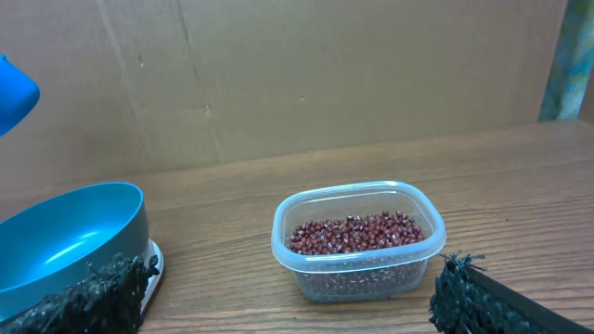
The blue bowl at (x=83, y=226) - right of the hand or not? (Y/N)
N
Give the depth of the blue bowl at (x=83, y=226) relative to the camera.
about 37.3 cm
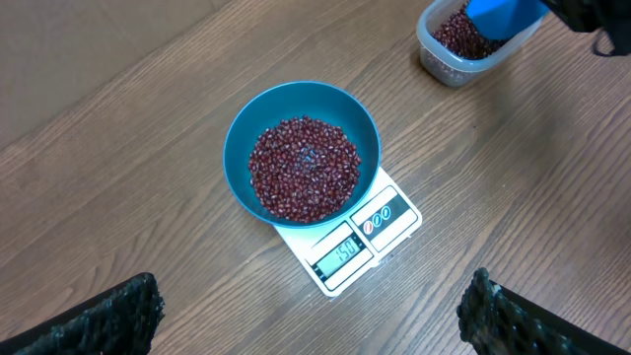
The blue scoop at (x=503, y=18) - right of the hand or not? (Y/N)
Y
Give the depth of the blue bowl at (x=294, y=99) relative to the camera.
about 38.6 cm
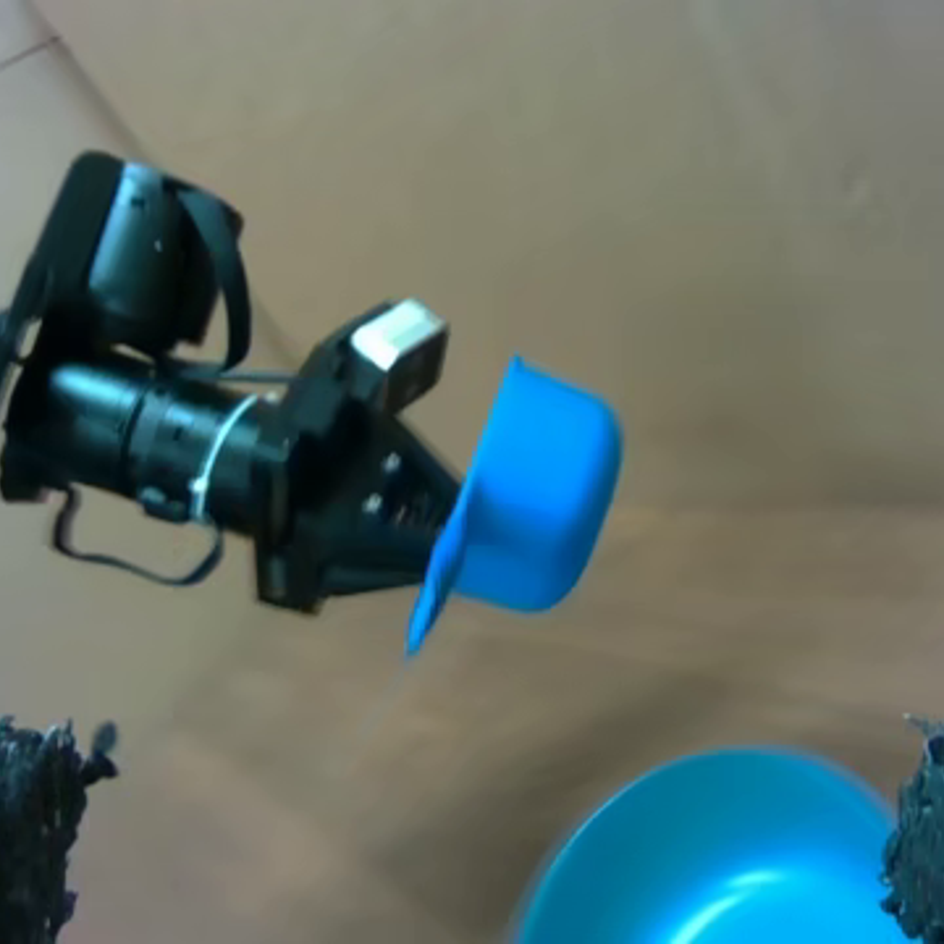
The blue bowl at (x=727, y=853) - right of the hand or not? (Y/N)
Y
Give the depth of the small blue scoop at (x=517, y=538) relative to the camera.
about 28.3 cm
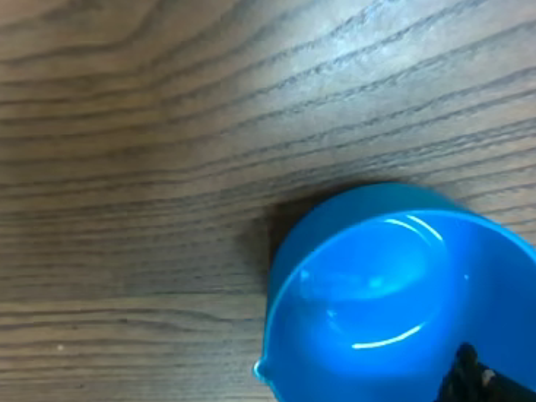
The blue bowl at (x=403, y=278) - right of the hand or not? (Y/N)
Y
Give the depth of the blue bowl relative to the camera.
about 18.1 cm
